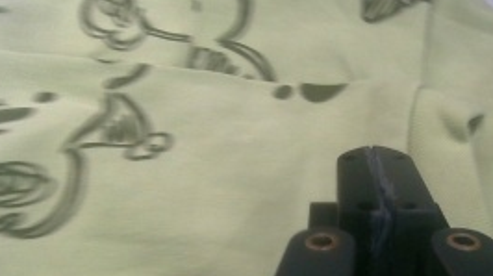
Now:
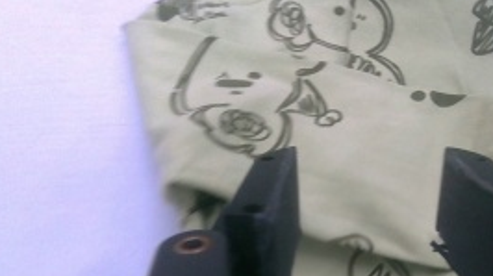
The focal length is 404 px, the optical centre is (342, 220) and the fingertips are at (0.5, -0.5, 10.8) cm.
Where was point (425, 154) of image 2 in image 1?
[292, 173]
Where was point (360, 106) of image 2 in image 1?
[199, 121]
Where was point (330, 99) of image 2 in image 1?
[157, 116]
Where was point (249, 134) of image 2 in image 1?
[10, 197]
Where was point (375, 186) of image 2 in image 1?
[213, 236]
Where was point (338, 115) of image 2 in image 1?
[165, 140]
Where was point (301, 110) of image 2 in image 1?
[106, 140]
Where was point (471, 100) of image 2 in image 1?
[356, 88]
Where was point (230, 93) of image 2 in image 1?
out of view
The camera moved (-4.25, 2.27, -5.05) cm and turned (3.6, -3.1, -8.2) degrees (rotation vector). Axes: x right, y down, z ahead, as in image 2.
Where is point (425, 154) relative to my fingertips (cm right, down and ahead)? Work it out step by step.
Same point in image 1: (292, 173)
Lens distortion: small
With the camera's turn undone = (292, 173) rotated by (-3.6, 3.1, 8.2) degrees = (320, 194)
Shift in x = 320 - 425 = -105 px
Pixels from centre = 320 - 342 = -22 px
Depth = (focal length * move right - pixels from centre * move ahead) / shift = (404 * (-4.25) - (-22) * (-5.05)) / (-105) = (-1717 - 111.1) / (-105) = -1828.1 / (-105) = 17.4 cm
Right of the camera = (x - centre x) * depth / focal length = (425 - 342) * 17.4 / 404 = 3.6 cm
Down from the camera = (y - centre y) * depth / focal length = (154 - 220) * 17.4 / 404 = -2.8 cm
Offset = (right, down, depth) - fingertips = (3.6, -2.8, 17.4) - (0.5, -0.5, 10.8) = (3.1, -2.3, 6.6) cm
Between the fingers? no
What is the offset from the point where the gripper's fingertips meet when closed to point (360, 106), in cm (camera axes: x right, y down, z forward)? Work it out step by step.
Same point in image 1: (199, 121)
Lens distortion: small
With the camera's turn undone = (199, 121) rotated by (-3.6, 3.1, 8.2) degrees = (238, 132)
Shift in x = 238 - 360 = -122 px
Pixels from centre = 238 - 342 = -104 px
Depth = (focal length * move right - pixels from centre * move ahead) / shift = (404 * (-4.25) - (-104) * (-5.05)) / (-122) = (-1717 - 525.2) / (-122) = -2242.2 / (-122) = 18.4 cm
Right of the camera = (x - centre x) * depth / focal length = (360 - 342) * 18.4 / 404 = 0.8 cm
Down from the camera = (y - centre y) * depth / focal length = (106 - 220) * 18.4 / 404 = -5.2 cm
Offset = (right, down, depth) - fingertips = (0.8, -5.2, 18.4) - (0.5, -0.5, 10.8) = (0.3, -4.7, 7.6) cm
Between the fingers? no
